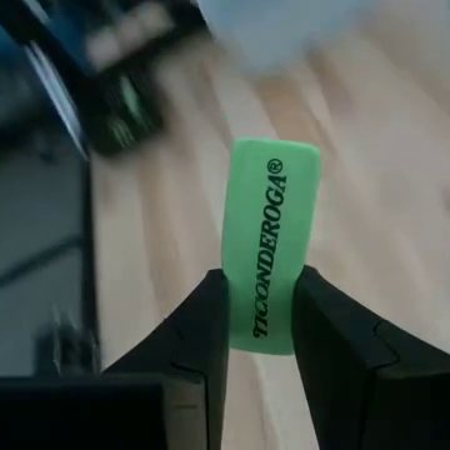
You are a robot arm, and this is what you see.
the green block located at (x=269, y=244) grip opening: 2.1 cm
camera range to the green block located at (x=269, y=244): 9.8 cm
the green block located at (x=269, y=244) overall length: 5.2 cm
